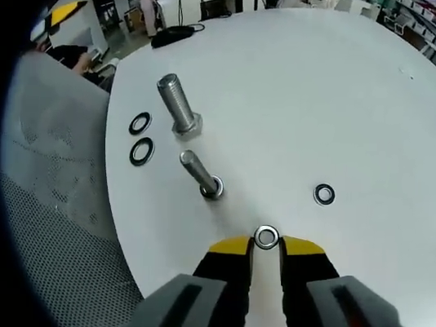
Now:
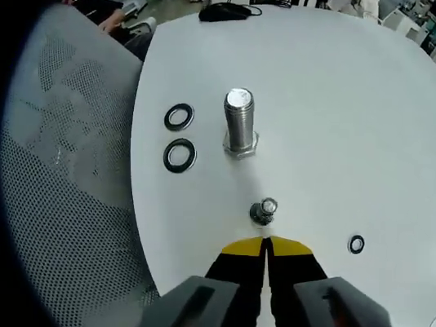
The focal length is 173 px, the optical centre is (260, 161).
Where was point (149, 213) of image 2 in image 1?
[121, 206]
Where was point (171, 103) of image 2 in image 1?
[134, 115]
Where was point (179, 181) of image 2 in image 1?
[143, 172]
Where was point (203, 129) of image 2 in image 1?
[158, 125]
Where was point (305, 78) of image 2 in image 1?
[244, 66]
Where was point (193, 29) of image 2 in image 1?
[148, 55]
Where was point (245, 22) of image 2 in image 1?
[191, 38]
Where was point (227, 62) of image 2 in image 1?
[176, 72]
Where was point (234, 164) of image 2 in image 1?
[184, 145]
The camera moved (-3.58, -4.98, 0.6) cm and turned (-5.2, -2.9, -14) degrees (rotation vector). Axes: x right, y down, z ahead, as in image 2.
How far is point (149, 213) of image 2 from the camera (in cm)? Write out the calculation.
In image 1: (121, 206)
Lens distortion: too large to triangulate
Depth by eye ≈ 13.2 cm
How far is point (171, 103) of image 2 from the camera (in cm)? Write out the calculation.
In image 1: (134, 115)
Lens distortion: too large to triangulate
Depth by eye ≈ 17.6 cm
